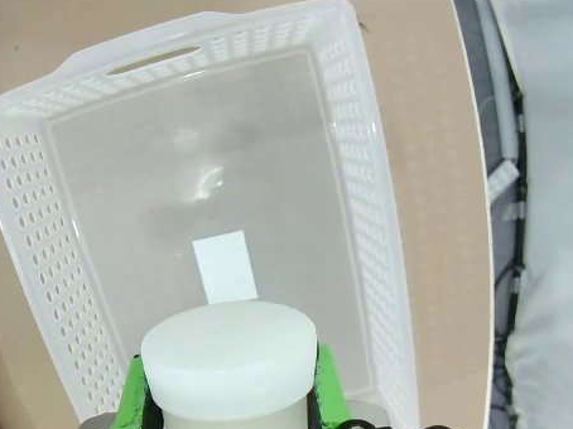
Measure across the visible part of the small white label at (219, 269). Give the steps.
Physical size: about 3.5 cm
Edge pixels: (201, 274), (249, 263)
Size in pixels = sqrt((249 - 201)^2 + (274 - 263)^2) = 49 px
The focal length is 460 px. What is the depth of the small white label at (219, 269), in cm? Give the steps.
Depth = focal length * physical size / size in pixels = 460 * 3.5 / 49 = 32.9 cm
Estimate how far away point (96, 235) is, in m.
0.32
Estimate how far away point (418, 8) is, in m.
0.26
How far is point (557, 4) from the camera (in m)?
0.73
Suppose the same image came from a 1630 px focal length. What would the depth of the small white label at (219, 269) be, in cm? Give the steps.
Depth = focal length * physical size / size in pixels = 1630 * 3.5 / 49 = 116.4 cm
